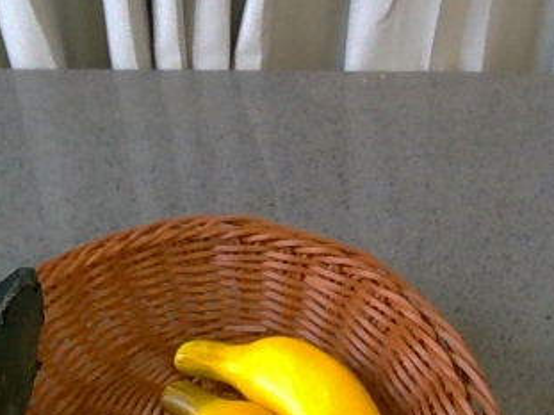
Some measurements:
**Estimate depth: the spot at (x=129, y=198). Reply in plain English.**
That's 50 centimetres.

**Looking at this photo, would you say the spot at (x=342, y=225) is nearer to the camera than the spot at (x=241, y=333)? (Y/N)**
N

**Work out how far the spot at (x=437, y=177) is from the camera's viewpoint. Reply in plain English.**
51 centimetres, roughly.

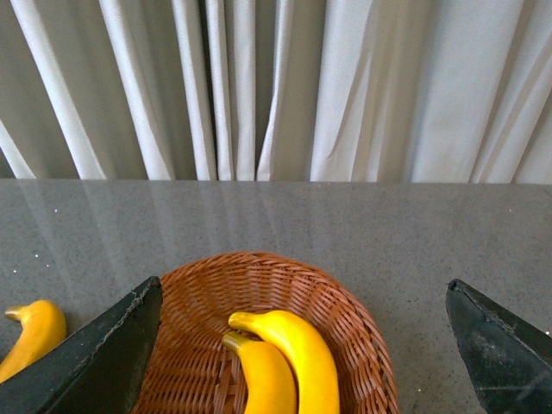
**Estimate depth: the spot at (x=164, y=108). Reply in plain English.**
That's 61 centimetres.

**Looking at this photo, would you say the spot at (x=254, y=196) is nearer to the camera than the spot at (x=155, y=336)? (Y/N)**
N

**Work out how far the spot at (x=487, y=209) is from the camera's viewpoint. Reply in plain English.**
55 centimetres, roughly.

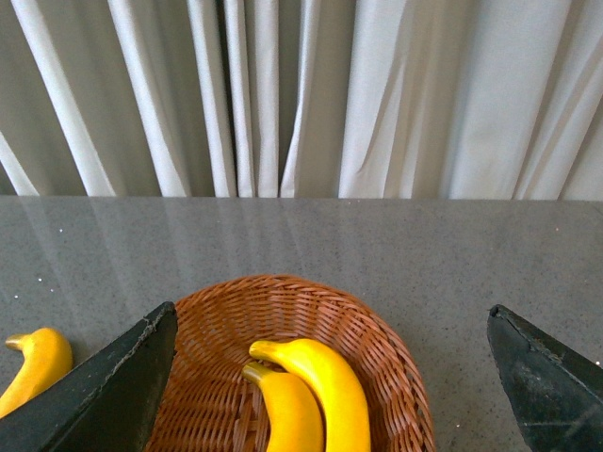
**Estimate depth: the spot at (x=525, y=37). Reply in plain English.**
That's 47 centimetres.

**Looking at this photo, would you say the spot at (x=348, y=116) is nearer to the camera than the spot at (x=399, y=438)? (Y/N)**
N

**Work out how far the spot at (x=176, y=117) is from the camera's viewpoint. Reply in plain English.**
60 centimetres, roughly.

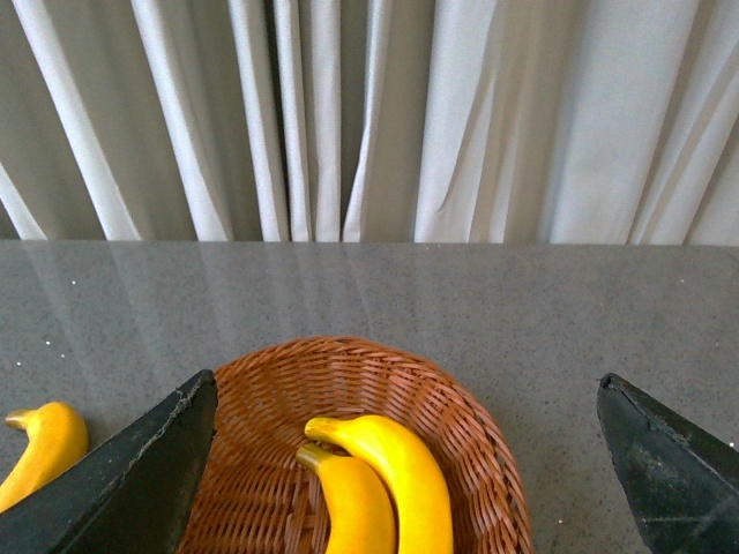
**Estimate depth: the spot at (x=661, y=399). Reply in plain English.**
That's 40 centimetres.

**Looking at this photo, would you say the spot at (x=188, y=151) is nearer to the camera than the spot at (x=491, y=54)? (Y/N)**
N

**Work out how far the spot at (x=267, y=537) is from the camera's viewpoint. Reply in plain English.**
29 centimetres, roughly.

